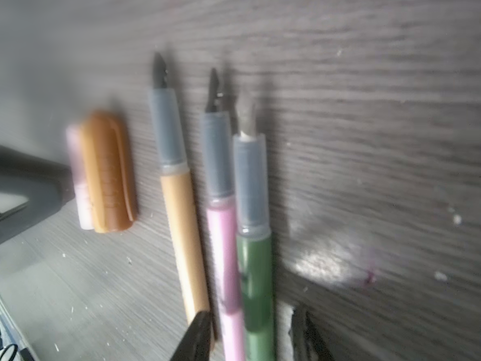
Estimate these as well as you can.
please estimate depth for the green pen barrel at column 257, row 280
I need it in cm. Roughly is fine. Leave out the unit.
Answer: 9
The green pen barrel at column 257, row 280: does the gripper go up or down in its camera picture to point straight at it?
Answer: up
